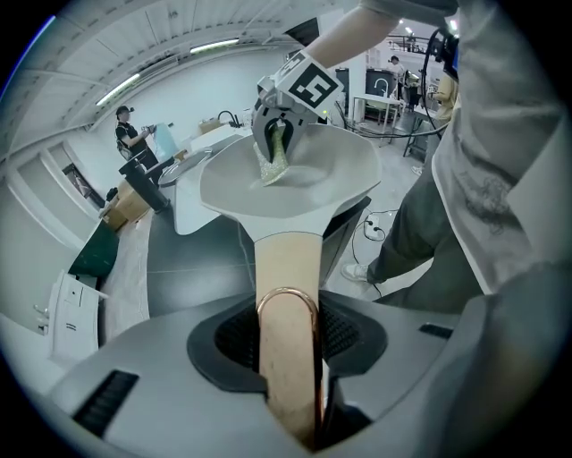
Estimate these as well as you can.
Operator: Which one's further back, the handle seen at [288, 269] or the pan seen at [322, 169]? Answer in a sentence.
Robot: The pan is the more distant one.
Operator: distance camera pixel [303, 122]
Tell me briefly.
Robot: Approximately 21.7 cm.
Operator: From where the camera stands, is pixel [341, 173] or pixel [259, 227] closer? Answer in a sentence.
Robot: Pretty sure it's pixel [259, 227].
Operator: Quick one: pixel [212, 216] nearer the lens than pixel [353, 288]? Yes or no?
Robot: Yes.
